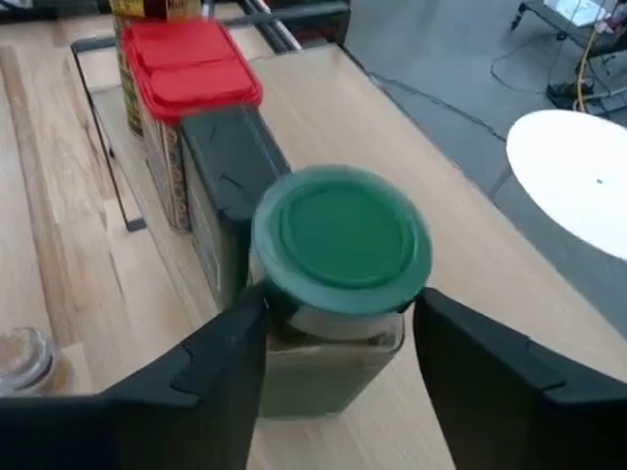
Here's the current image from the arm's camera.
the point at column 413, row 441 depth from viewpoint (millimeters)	183
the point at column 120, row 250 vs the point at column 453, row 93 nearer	point at column 120, row 250
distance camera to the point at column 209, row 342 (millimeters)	75
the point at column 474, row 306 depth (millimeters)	229
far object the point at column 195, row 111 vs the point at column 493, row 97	point at column 493, row 97
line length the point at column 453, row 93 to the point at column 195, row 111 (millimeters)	2195
